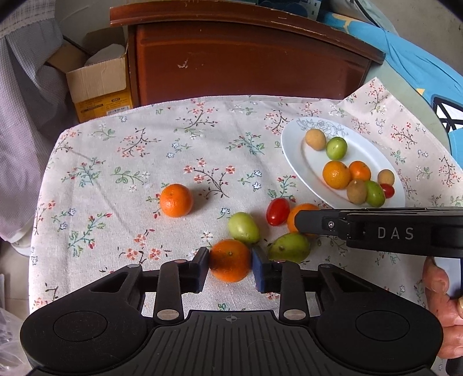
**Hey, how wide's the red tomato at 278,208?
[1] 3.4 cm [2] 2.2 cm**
[2] 2.2 cm

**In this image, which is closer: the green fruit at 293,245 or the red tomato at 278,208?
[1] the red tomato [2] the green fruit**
[2] the green fruit

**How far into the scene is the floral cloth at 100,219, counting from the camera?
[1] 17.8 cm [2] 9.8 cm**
[1] 17.8 cm

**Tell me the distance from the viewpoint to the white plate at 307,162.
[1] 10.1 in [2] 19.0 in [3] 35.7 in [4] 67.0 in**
[1] 10.1 in

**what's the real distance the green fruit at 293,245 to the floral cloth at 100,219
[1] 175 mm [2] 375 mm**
[1] 175 mm

